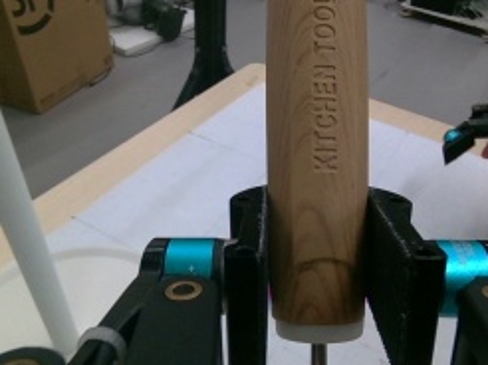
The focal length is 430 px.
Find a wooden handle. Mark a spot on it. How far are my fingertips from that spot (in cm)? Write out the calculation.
Where the fingertips would meet: at (312, 233), depth: about 11.4 cm
Wooden handle: at (318, 96), depth: about 9.4 cm
Forward = object depth - fingertip depth = 9.4 - 11.4 = -2.0 cm
Right of the fingertips: about 0.0 cm
Down from the fingertips: about -3.1 cm
Straight-line distance = sqrt(forward^2 + right^2 + down^2) = sqrt((-2.0)^2 + 0.0^2 + (-3.1)^2) = 3.7 cm
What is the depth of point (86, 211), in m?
0.46
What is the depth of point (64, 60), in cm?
181.1
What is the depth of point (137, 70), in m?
2.16
